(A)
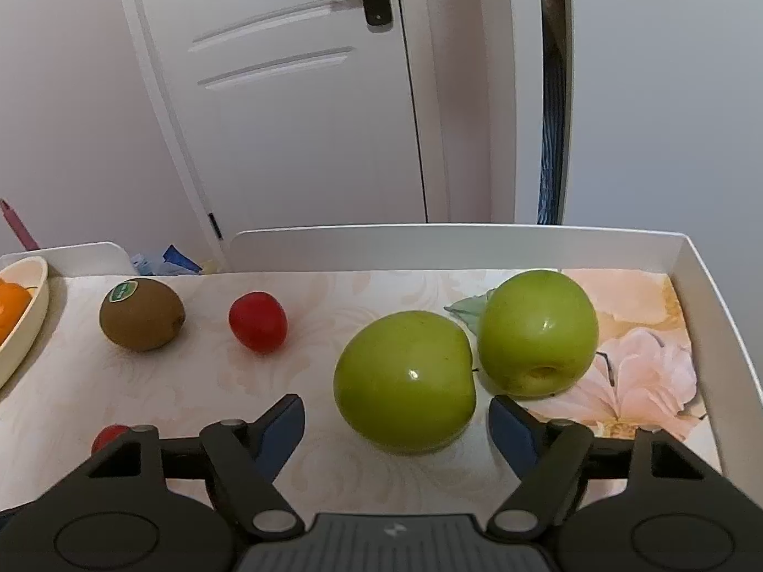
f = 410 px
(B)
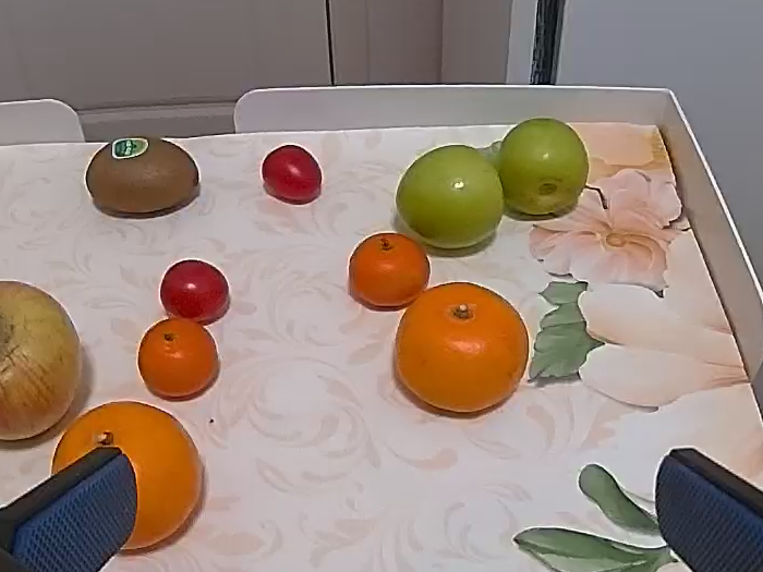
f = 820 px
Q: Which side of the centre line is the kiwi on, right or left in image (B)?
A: left
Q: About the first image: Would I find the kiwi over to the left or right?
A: left
